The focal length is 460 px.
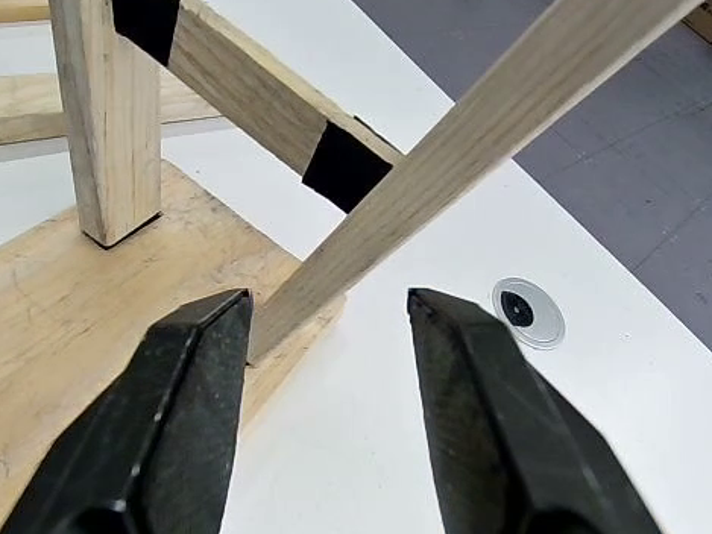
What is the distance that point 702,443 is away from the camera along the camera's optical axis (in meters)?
0.315

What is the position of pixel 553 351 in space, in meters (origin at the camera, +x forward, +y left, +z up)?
(0.316, -0.132, -0.057)

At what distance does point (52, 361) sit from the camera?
191 mm

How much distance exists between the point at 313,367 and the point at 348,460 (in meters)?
0.049

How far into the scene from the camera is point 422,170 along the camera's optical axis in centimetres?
11.4

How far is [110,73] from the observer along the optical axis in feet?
0.532

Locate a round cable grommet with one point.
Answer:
(522, 310)

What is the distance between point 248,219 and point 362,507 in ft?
0.561

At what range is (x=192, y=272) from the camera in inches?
9.44

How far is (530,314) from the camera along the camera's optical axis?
12.91 inches

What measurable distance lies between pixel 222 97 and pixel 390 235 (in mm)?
72

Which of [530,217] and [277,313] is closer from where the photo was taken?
[277,313]

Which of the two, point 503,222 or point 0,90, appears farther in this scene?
point 503,222

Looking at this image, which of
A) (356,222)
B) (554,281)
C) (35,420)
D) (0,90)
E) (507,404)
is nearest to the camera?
(507,404)

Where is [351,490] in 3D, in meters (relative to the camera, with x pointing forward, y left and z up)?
(0.217, 0.002, -0.106)

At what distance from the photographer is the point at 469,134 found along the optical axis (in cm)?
10.3

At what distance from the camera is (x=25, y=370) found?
0.185 meters

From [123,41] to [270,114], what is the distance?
0.211ft
